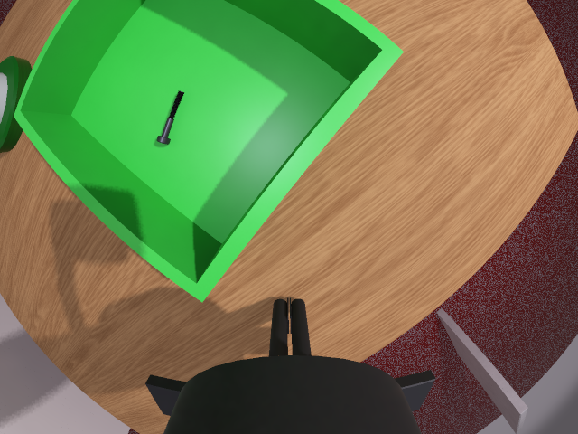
(1) In the eye-in-hand camera, how far vertically is the tray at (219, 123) from the gripper's approach line, in cm? Digits only. Use signs: + is down.
Solution: -10.6
(2) What is the depth gap between the gripper fingertips and pixel (154, 428), along the approach direction only, in cm? Digits only.
Solution: 0.8
(3) How long is a straight line from the fingertips to the bolt, in cm? Digits only.
Solution: 12.6
(4) Distance, please: fingertips to pixel (447, 174). (in cm) Digits only.
Solution: 12.9
(5) Estimate the sideways and vertical offset of pixel (275, 244) from the gripper's line of sight. (in cm) Digits only. Count right and down as positive.
Solution: [-0.8, -3.8]
(6) How far is pixel (275, 244) beyond where the jaws currently end, along the gripper axis, in cm? Digits only.
Solution: 0.5
(7) Depth of the tray from the viewer, in cm? Digits only.
Solution: 11.8
(8) Is the tray left or right of the robot hand?
Solution: left
